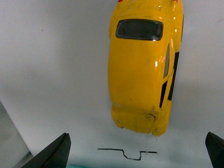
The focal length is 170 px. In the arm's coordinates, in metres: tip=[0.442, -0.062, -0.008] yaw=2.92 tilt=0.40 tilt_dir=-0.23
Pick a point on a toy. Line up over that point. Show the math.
Toy: at (143, 67)
Where the gripper would land: (143, 117)
Gap right in the image ≈ -0.002 m
Gap up in the image ≈ 0.039 m
Image right, in the arm's axes = (cos(yaw), sin(yaw)) = (cos(2.92), sin(2.92)) = (-0.976, 0.220)
Image up, in the arm's axes = (-sin(yaw), cos(yaw)) = (-0.220, -0.976)
Move = gap right * image right + gap up * image up = -0.002 * (-0.976, 0.220) + 0.039 * (-0.220, -0.976) = (-0.007, -0.039) m
New position = tip + move = (0.442, -0.062) + (-0.007, -0.039) = (0.435, -0.101) m
Length of the move = sqrt((-0.007)^2 + (-0.039)^2) = 0.040 m
Lined up before the move (within 0.02 m)? 0.040 >= 0.02, so no
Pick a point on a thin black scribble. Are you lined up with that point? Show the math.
Thin black scribble: at (124, 154)
Where the gripper would land: (143, 117)
Gap right in the image ≈ -0.025 m
Gap up in the image ≈ -0.085 m
Image right, in the arm's axes = (cos(yaw), sin(yaw)) = (cos(2.92), sin(2.92)) = (-0.976, 0.220)
Image up, in the arm's axes = (-sin(yaw), cos(yaw)) = (-0.220, -0.976)
Move = gap right * image right + gap up * image up = -0.025 * (-0.976, 0.220) + (-0.085) * (-0.220, -0.976) = (0.043, 0.077) m
New position = tip + move = (0.442, -0.062) + (0.043, 0.077) = (0.485, 0.015) m
Length of the move = sqrt(0.043^2 + 0.077^2) = 0.088 m
Lined up (within 0.02 m)? 0.088 >= 0.02, so no
